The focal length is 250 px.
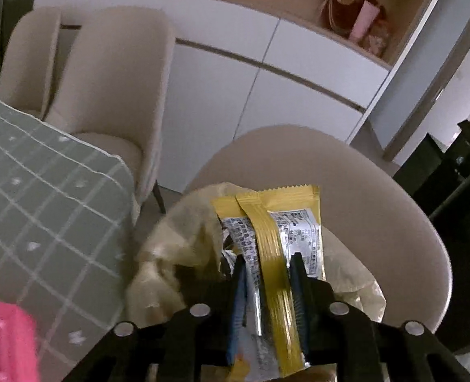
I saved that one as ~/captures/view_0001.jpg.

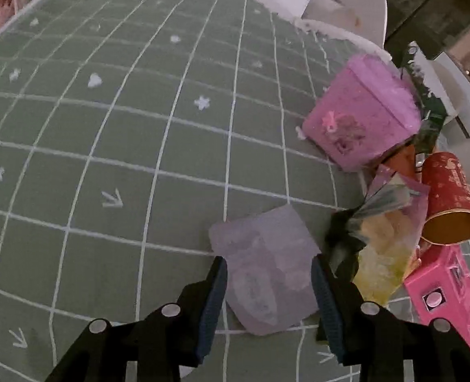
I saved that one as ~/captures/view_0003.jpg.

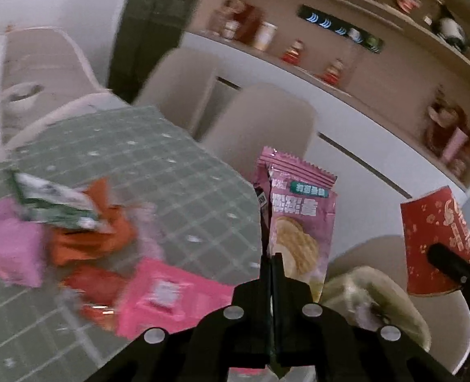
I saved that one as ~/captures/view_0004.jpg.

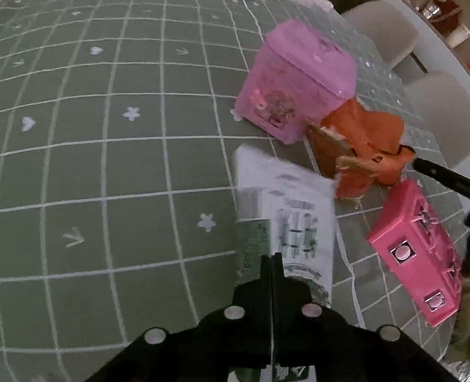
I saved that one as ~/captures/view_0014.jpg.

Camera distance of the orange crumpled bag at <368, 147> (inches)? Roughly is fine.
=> Approximately 8 in.
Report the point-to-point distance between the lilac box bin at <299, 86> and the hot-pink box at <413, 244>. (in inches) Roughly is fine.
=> I'd say 8 in.
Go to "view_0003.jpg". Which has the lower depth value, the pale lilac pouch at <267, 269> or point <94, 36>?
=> The pale lilac pouch at <267, 269> is nearer.
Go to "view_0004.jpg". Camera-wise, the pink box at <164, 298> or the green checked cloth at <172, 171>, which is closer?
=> Pretty sure it's the pink box.
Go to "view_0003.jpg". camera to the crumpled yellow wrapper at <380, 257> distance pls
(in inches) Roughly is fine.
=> Depth: 6 in.
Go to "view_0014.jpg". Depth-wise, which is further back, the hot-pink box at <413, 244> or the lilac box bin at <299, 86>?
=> I think the hot-pink box.
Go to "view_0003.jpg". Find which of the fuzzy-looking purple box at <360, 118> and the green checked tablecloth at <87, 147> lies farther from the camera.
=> I think the fuzzy-looking purple box.
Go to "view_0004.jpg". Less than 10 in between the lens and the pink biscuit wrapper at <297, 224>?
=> Yes
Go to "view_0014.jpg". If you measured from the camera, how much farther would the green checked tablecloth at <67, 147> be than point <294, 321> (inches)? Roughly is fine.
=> 3 in farther.
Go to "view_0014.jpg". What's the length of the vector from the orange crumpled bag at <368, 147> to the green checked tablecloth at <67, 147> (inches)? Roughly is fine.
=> Approximately 10 in.
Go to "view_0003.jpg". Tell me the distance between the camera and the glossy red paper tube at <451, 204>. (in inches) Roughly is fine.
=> The camera is 6 in from the glossy red paper tube at <451, 204>.
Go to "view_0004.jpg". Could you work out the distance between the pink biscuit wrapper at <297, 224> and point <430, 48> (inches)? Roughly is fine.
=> Looks like 49 in.
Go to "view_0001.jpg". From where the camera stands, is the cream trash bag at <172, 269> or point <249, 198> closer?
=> Going with point <249, 198>.
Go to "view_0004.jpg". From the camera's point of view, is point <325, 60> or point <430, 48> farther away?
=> Probably point <325, 60>.
